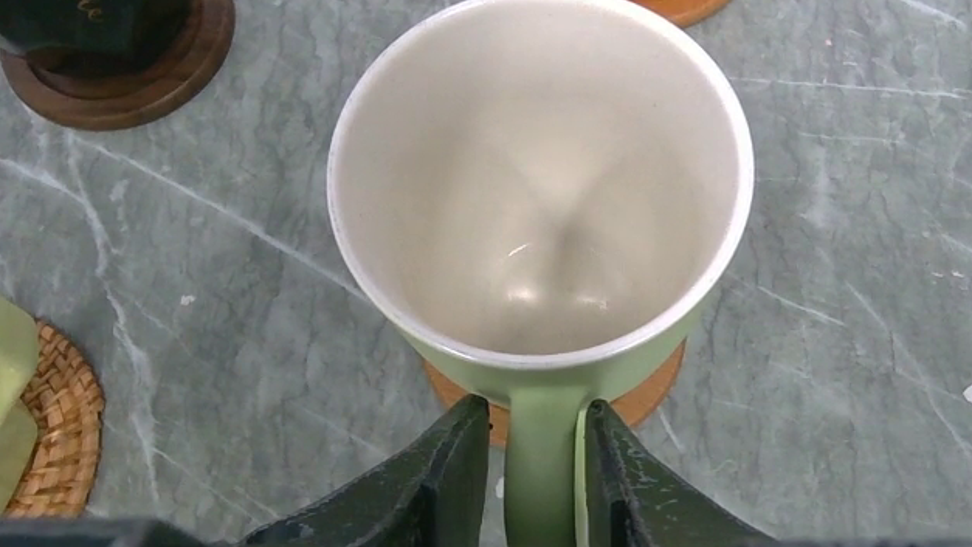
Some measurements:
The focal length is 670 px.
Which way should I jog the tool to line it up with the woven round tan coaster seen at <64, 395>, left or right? Left
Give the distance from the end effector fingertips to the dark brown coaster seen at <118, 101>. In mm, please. Around 216 mm
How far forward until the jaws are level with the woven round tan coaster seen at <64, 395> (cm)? Around 3.9 cm
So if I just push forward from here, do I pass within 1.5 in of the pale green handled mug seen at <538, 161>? Yes
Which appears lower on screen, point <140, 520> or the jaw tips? Point <140, 520>
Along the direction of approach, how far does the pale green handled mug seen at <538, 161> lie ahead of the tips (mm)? Around 62 mm
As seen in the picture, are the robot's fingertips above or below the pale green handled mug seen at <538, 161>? Below
